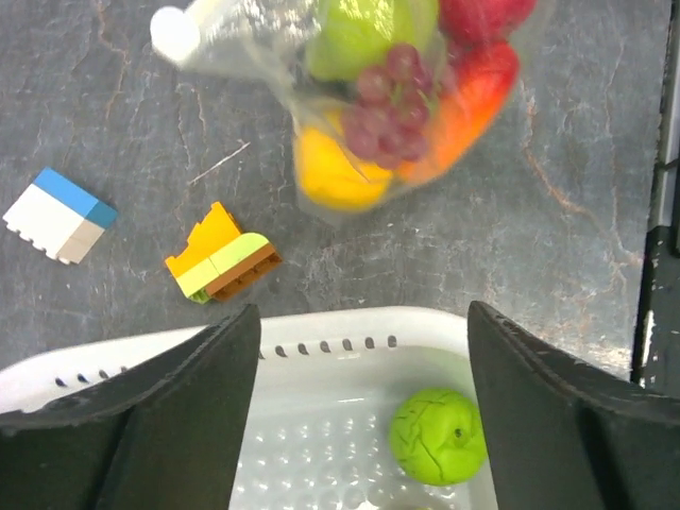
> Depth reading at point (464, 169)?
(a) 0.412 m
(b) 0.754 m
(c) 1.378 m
a
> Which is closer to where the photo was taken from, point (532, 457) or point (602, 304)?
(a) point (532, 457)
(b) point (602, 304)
a
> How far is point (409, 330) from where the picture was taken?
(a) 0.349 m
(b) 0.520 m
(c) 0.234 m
c
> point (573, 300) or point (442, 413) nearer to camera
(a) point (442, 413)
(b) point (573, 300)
a
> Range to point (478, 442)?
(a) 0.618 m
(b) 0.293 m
b
